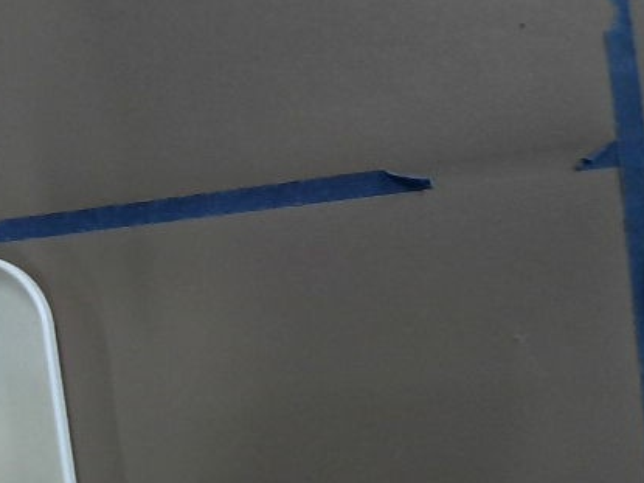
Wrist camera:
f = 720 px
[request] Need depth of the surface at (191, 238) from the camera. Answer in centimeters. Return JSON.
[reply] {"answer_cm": 29.6}
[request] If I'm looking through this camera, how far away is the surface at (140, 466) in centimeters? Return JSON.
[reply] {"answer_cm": 29.6}
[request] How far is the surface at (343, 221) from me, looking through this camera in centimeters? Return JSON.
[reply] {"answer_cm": 28.8}
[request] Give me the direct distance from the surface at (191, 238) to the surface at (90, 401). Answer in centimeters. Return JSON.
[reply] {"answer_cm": 8.3}
